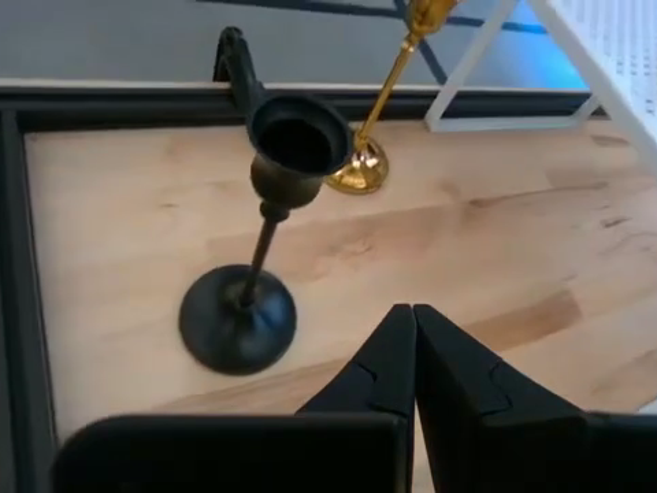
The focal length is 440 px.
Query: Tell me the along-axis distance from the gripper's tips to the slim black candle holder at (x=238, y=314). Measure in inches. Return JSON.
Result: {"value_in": 5.1}
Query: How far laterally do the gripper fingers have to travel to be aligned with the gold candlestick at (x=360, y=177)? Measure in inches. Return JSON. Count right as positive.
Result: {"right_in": -0.8}
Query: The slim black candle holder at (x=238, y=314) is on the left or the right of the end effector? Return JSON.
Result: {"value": "left"}
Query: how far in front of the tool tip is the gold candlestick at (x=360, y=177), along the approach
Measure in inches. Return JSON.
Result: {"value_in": 9.9}
